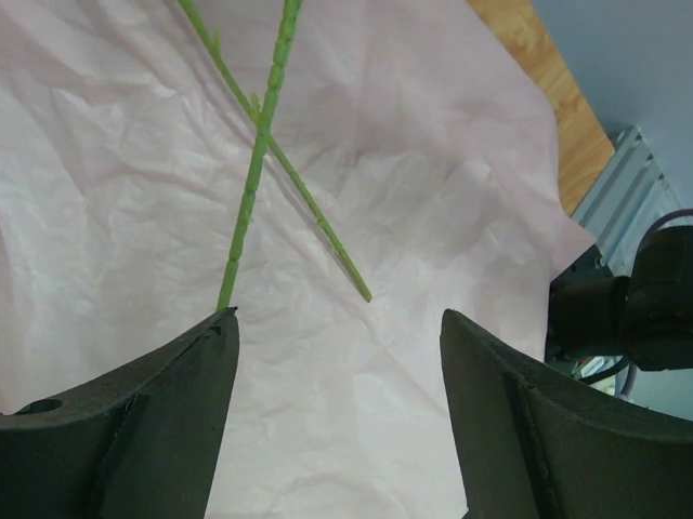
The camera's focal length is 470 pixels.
Judging by eye, the spot at pixel (120,358) is 22.9 centimeters from the camera.
Measured from the camera, the spot at pixel (220,227) is 26.8 centimeters away.
Between the spot at pixel (657,343) and the spot at pixel (17,209), the more distant from the lens is the spot at pixel (657,343).
Looking through the camera, the spot at pixel (428,408) is about 31.2 centimeters away.
The photo places the spot at pixel (526,403) at a depth of 8.2 centimeters.
In this image, the depth of the spot at pixel (644,227) is roughly 52.3 centimeters.
The spot at pixel (220,227) and the spot at pixel (17,209) sit about 9.7 centimeters from each other.
